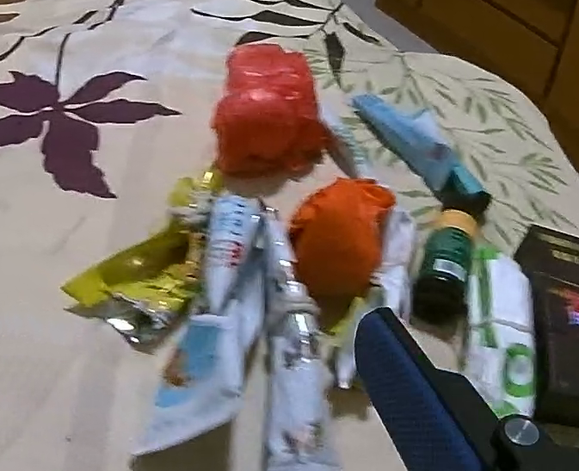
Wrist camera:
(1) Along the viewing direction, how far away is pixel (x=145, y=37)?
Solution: About 353 mm.
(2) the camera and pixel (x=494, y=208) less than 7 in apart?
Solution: No.
